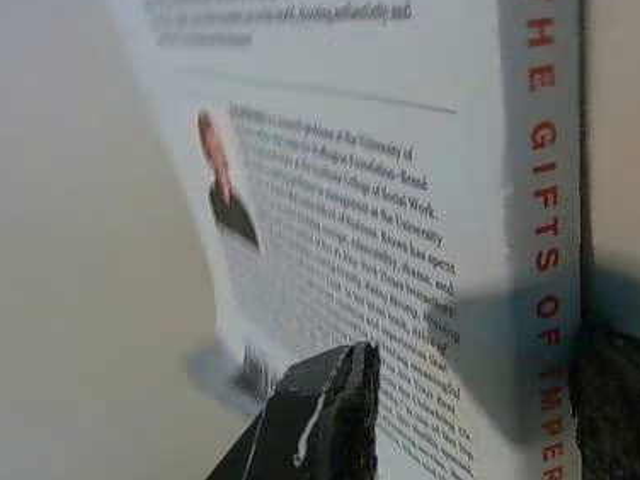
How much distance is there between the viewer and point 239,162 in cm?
18.2

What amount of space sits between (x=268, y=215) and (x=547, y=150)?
102 millimetres

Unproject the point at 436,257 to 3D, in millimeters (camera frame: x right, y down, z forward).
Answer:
(18, 3, 103)

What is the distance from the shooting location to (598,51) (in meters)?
0.078

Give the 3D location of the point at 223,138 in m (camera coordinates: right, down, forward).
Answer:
(-0.024, -0.025, 0.184)

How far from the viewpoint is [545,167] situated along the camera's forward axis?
84 mm

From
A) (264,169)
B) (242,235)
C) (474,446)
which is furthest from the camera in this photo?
(242,235)

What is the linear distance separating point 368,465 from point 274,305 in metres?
0.114

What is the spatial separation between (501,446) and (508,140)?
52 mm

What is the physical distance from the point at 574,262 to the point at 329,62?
1.99 inches

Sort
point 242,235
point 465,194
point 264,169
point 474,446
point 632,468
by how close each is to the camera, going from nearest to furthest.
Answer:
point 632,468 → point 465,194 → point 474,446 → point 264,169 → point 242,235

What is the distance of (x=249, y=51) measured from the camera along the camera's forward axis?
145 millimetres

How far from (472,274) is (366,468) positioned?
0.030m

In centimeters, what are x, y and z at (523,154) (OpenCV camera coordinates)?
(2.4, -1.0, 8.2)

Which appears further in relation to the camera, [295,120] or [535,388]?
[295,120]

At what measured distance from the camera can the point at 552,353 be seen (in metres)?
0.093

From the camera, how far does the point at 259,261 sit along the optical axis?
0.645ft

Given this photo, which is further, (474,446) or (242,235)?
(242,235)

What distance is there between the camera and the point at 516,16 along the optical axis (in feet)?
0.250

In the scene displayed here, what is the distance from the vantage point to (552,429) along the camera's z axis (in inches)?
3.89

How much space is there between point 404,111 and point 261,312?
0.408 ft

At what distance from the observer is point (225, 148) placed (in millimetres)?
186
